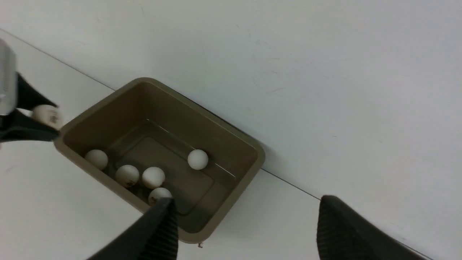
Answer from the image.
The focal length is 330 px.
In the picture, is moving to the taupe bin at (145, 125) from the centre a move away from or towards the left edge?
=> Towards
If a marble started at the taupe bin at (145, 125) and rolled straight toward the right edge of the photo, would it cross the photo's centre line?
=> Yes
